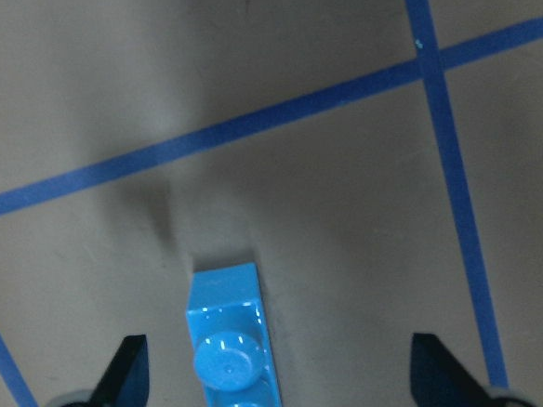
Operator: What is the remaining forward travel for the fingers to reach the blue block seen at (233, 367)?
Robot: 0.7 centimeters
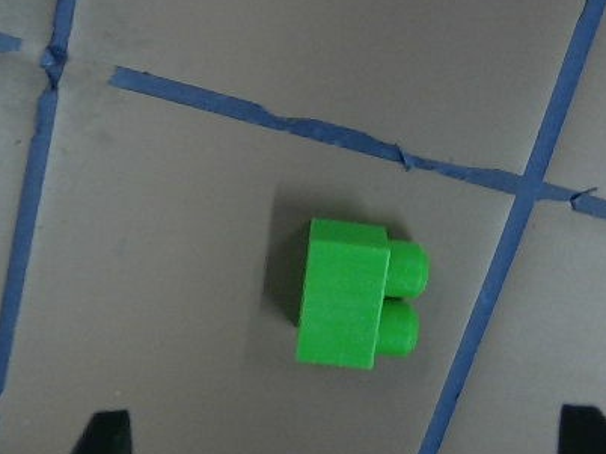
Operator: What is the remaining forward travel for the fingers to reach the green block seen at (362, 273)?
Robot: 16.0 centimeters
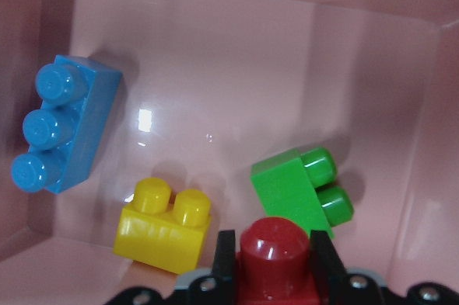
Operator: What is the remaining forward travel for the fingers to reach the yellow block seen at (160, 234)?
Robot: 10.0 centimeters
